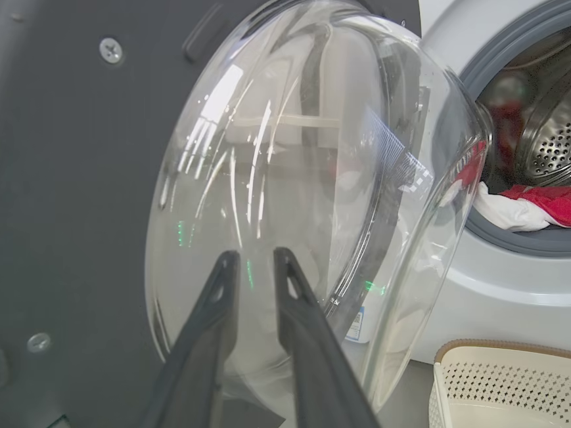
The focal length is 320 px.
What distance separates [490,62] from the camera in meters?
0.355

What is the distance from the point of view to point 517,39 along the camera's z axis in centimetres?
33.8

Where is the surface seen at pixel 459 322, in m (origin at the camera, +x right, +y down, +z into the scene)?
(0.277, 0.174, 0.542)

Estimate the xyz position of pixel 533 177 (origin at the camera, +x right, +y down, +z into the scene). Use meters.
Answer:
(0.515, -0.076, 0.694)

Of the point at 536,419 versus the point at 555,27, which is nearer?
the point at 555,27

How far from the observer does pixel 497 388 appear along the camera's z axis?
556 millimetres

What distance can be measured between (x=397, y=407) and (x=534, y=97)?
61.8cm

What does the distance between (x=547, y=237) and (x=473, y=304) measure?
139 millimetres

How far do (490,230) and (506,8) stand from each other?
0.277 metres

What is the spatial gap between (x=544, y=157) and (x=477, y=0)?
19.36 inches

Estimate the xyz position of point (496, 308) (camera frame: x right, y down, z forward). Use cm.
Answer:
(31.4, 14.1, 50.7)

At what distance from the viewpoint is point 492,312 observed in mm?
513

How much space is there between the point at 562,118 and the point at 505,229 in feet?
1.135

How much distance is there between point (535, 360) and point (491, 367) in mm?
63

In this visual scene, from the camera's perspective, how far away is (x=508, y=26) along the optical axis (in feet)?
1.094

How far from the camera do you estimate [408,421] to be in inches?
21.13

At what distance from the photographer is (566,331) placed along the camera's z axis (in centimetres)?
49.3

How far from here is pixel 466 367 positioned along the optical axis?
1.772 ft

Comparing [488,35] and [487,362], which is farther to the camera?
[487,362]

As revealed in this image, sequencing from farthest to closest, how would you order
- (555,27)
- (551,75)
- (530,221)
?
(551,75) > (530,221) > (555,27)

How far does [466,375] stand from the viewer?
21.60 inches

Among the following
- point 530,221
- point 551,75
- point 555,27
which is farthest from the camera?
point 551,75

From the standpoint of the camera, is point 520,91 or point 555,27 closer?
point 555,27
